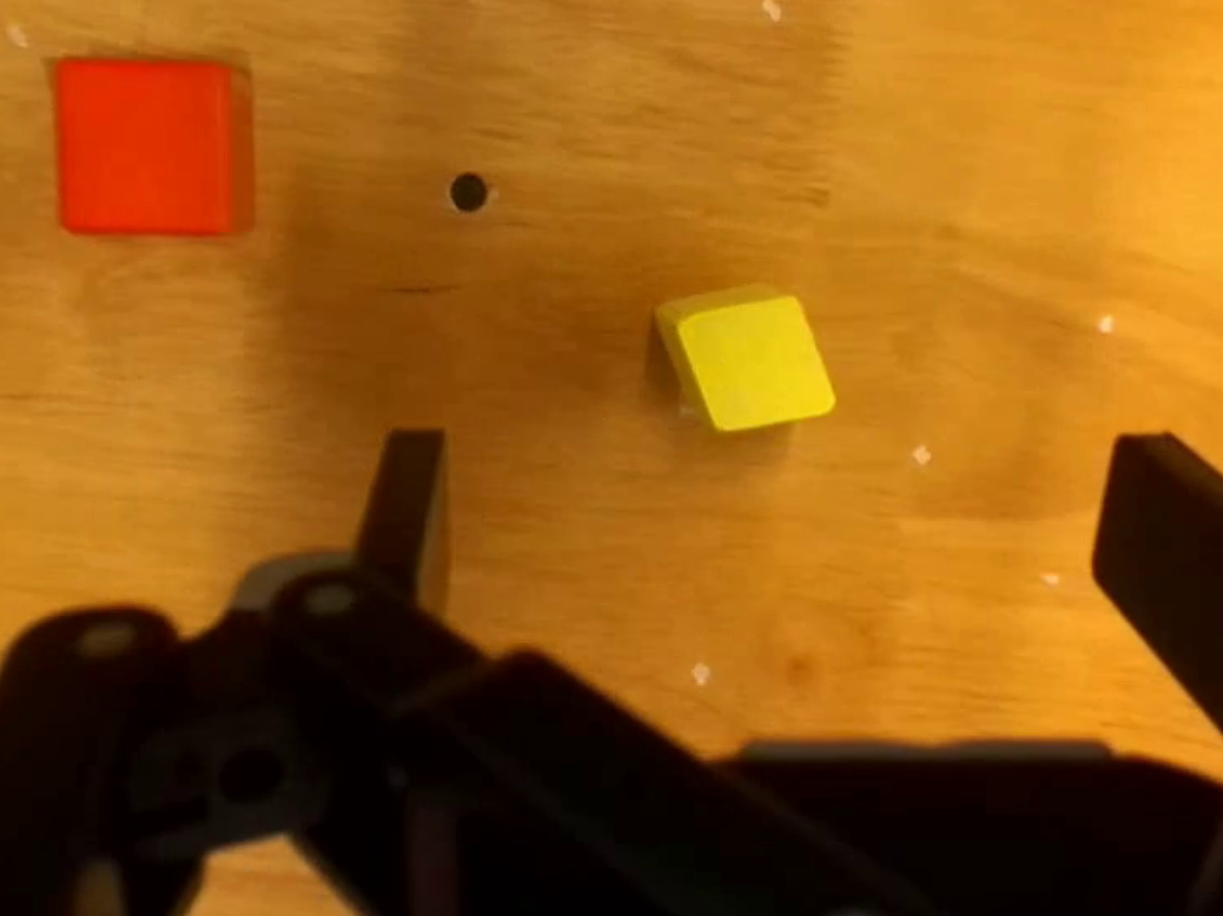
If the orange-red block at (x=153, y=115) is pushed straight away from the yellow block at (x=734, y=333), which way does the orange-red block at (x=153, y=115) slide in the image, left or right?
left
After rotating the image 180 degrees, would the yellow block at (x=734, y=333) be shown lower than the orange-red block at (x=153, y=115)?
no
Reading this image like a line of Arabic text, which would you reach first, the yellow block at (x=734, y=333) or the orange-red block at (x=153, y=115)?
the yellow block
